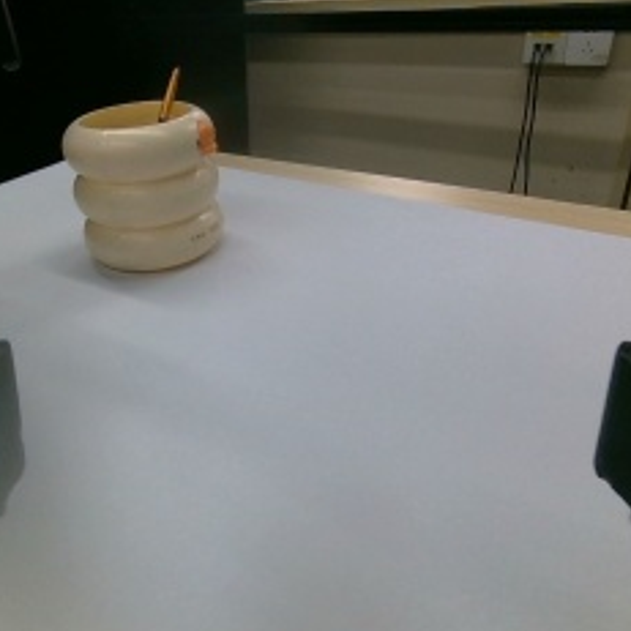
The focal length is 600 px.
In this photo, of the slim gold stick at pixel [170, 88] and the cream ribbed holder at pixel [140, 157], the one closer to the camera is the cream ribbed holder.
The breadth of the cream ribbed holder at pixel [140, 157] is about 96 mm.
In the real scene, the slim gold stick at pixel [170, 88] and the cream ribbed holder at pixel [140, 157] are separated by 86 mm, point to point.
